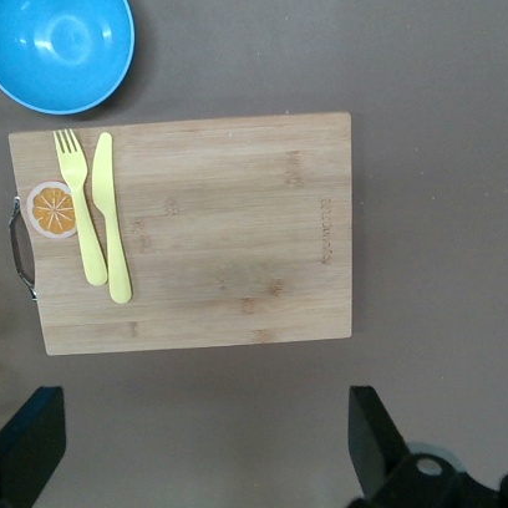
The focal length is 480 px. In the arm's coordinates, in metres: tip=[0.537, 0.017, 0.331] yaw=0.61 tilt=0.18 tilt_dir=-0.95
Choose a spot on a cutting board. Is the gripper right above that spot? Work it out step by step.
Cutting board: pixel (211, 237)
Where the gripper would land: (225, 189)
Offset right in the image ≈ -0.017 m
Offset up in the image ≈ -0.048 m
Image right, in the arm's axes = (cos(yaw), sin(yaw)) = (cos(0.61), sin(0.61)) = (0.820, 0.573)
Image up, in the arm's axes = (-sin(yaw), cos(yaw)) = (-0.573, 0.820)
Move = offset right × image right + offset up × image up = -0.017 × (0.820, 0.573) + (-0.048) × (-0.573, 0.820) = (0.014, -0.049) m
Target = tip + move = (0.537, 0.017) + (0.014, -0.049) = (0.551, -0.032) m
Length of the move = √(0.014² + (-0.049)²) = 0.051 m
Lined up (within 0.02 m)? 0.051 ≥ 0.02, so no
